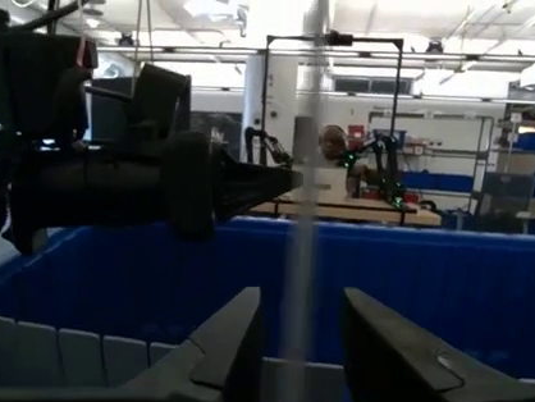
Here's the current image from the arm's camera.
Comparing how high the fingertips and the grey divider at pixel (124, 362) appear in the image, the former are higher.
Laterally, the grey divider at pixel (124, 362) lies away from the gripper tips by 10 cm left.
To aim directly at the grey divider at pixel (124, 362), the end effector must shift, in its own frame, down.
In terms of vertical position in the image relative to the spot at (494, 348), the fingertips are further up.
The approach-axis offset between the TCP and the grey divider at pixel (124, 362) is 12 cm.
